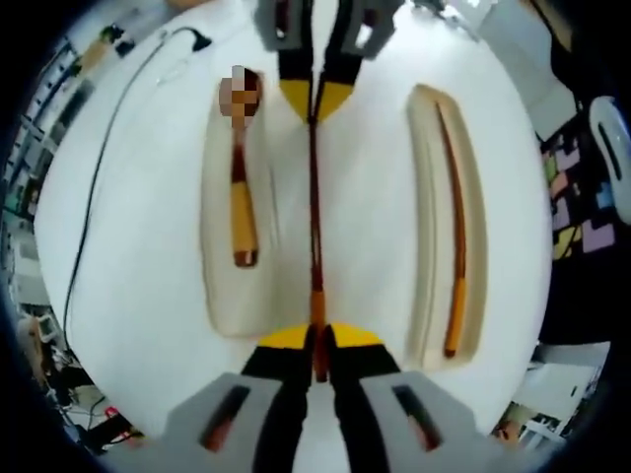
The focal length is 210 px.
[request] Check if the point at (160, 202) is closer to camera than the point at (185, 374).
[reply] No
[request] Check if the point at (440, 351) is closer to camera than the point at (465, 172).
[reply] Yes
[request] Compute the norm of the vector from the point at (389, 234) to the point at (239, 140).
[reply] Roughly 13.0 centimetres
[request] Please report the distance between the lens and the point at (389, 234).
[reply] Roughly 13.4 centimetres
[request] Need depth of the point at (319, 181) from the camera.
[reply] Roughly 13.9 centimetres
